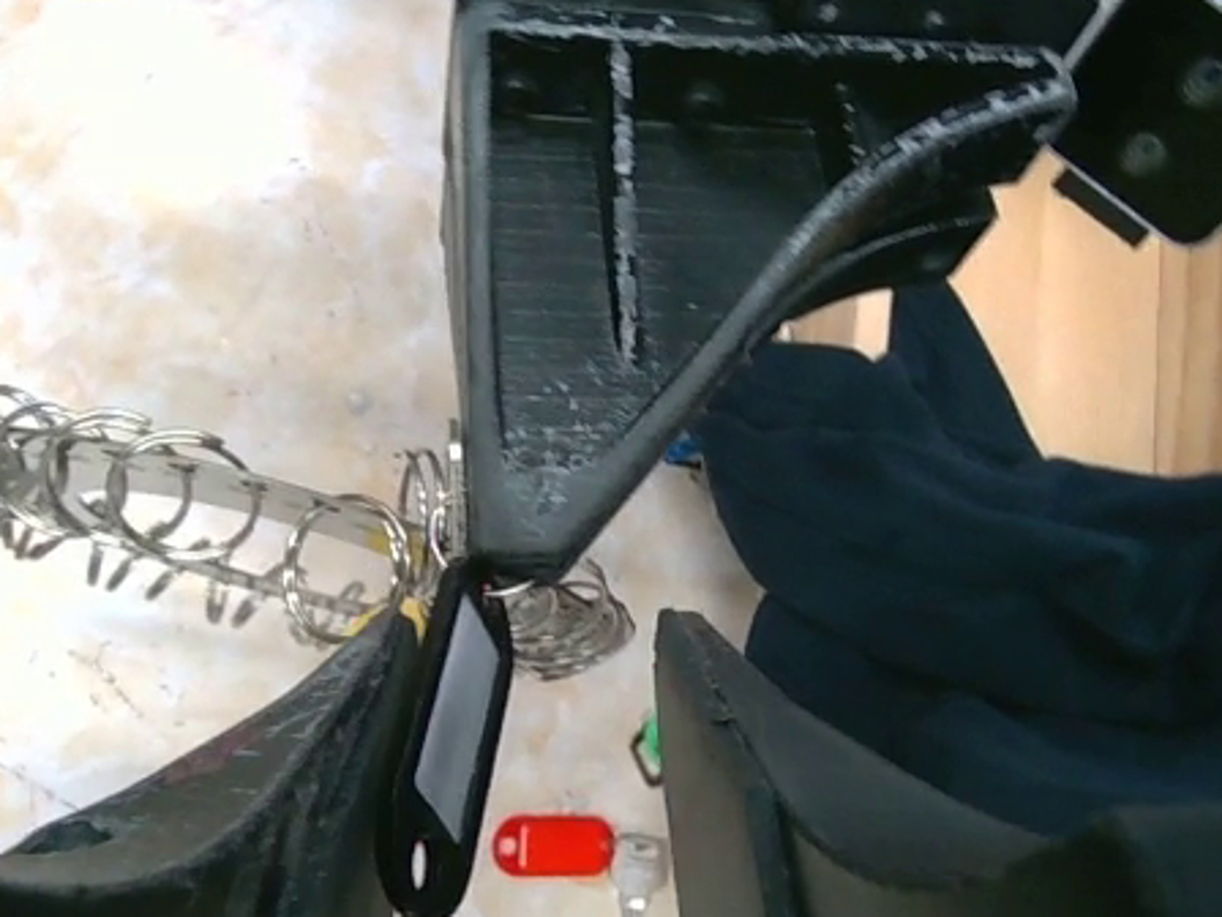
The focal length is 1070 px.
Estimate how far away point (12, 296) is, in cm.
36.2
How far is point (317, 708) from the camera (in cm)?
10.5
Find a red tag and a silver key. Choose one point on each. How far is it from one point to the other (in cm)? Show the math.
Red tag: at (535, 844), depth ≈ 39.4 cm
Silver key: at (639, 863), depth ≈ 41.0 cm
Gap in the image plane ≈ 4.1 cm
Depth gap = 41.0 - 39.4 = 1.6 cm
Total distance = √(gap in the image plane² + depth gap²) = √(4.1² + 1.6²) = 4.4 cm
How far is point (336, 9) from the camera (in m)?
0.43
